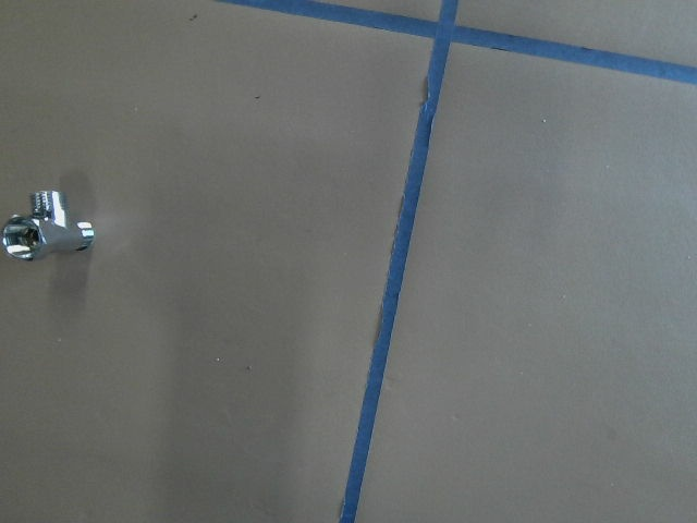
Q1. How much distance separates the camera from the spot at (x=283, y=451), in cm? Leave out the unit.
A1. 34.1

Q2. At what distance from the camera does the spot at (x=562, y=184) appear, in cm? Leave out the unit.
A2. 31.9

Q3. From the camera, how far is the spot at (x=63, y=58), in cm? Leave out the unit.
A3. 32.7

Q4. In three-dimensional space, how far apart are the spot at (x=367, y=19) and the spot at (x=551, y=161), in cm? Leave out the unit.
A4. 14.7

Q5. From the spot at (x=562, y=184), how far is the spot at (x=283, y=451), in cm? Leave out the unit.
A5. 25.3

